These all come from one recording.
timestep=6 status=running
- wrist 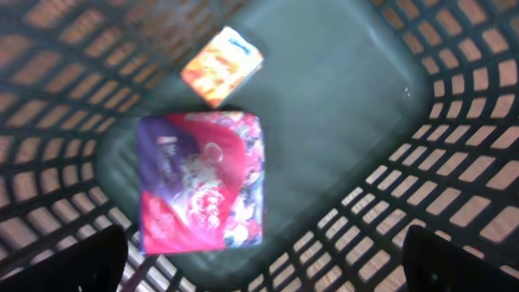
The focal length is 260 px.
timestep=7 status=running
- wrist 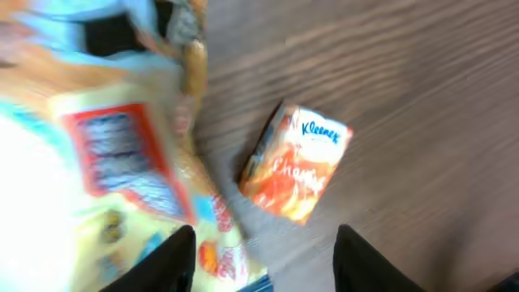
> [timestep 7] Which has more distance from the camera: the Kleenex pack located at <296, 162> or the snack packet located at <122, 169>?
Kleenex pack
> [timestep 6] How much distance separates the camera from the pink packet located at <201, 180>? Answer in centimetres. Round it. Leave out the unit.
24
